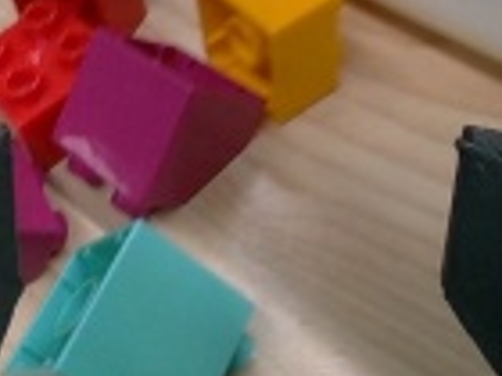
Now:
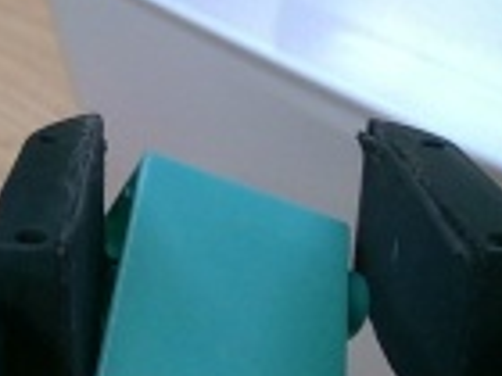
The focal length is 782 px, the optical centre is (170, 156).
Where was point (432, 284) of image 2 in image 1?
on the gripper
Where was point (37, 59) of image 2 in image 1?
out of view
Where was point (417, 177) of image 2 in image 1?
on the gripper
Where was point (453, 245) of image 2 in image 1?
on the gripper
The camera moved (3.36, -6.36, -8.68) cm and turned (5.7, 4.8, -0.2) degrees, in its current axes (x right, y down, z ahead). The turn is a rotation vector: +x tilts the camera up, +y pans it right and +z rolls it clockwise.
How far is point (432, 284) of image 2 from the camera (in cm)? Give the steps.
Same point in image 1: it moves with the camera, so can't triangulate
Estimated depth ≈ 8.1 cm
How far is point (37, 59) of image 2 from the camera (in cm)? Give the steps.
Same point in image 1: out of view, so can't triangulate
Estimated depth ≈ 40.0 cm
